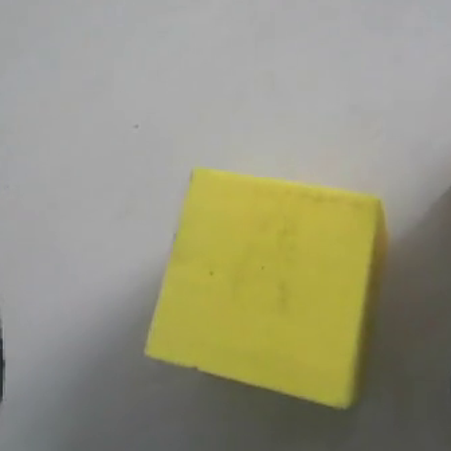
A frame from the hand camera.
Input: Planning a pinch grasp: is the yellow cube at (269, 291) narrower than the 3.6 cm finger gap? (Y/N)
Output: N.
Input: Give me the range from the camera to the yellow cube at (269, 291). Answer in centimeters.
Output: 18.9
